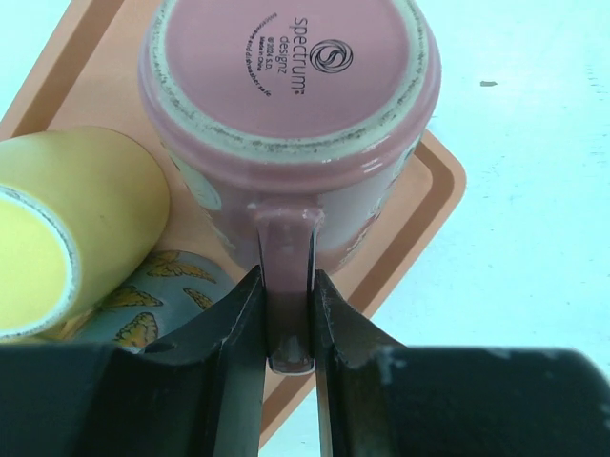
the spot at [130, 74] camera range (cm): 20.3
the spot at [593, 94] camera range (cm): 25.8
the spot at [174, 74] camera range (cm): 10.1
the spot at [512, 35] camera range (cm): 24.0
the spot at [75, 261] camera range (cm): 12.8
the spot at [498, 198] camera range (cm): 27.0
